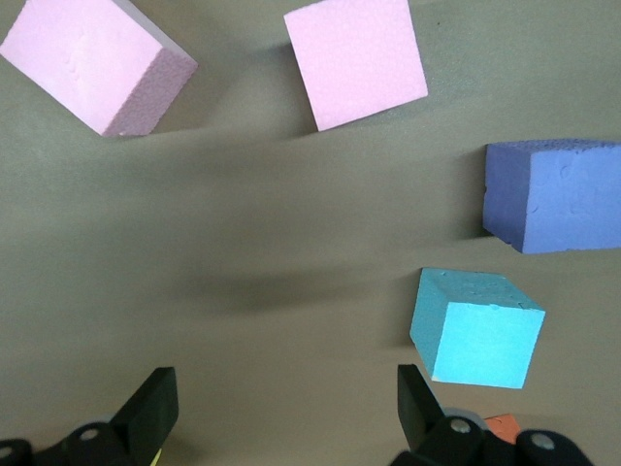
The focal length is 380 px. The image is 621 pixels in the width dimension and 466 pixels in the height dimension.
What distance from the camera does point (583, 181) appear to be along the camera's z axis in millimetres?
206

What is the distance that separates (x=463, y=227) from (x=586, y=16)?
0.151m

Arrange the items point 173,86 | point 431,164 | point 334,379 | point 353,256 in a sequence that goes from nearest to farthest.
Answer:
point 173,86 < point 431,164 < point 353,256 < point 334,379

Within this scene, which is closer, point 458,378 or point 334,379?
point 458,378

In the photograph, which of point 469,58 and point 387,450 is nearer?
point 469,58

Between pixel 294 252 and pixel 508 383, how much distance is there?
0.170 metres

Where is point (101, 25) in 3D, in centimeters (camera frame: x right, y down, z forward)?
(-10.6, -10.5, 18.6)

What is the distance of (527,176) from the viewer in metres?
0.209

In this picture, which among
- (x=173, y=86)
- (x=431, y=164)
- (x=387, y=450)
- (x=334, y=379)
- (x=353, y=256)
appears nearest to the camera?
(x=173, y=86)

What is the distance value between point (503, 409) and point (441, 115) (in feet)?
0.831

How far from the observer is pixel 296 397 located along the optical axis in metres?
0.319

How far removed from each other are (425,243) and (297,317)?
0.114 m

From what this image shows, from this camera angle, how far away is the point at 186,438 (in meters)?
0.333

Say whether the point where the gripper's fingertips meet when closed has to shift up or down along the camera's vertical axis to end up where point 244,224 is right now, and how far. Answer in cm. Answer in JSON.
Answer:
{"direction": "up", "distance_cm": 6.7}

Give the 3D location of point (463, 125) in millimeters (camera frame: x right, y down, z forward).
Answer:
(103, -74, 254)

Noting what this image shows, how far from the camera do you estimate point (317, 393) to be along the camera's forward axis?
318 mm

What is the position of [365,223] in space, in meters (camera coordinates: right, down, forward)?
(0.039, -0.008, 0.275)

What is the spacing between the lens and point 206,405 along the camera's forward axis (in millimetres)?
322

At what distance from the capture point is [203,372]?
0.313 metres

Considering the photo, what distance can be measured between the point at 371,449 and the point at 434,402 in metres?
0.257

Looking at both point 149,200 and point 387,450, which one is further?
point 387,450

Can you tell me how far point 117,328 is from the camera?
0.302 metres

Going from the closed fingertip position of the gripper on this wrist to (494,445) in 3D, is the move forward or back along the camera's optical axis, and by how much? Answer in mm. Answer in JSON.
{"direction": "back", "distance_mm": 61}

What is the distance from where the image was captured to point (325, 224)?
10.84 inches

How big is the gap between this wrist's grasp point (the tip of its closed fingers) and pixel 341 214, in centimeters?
13.6

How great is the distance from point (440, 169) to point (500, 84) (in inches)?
2.59

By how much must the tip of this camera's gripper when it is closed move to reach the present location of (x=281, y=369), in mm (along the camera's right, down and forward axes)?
(-15, 52, 147)
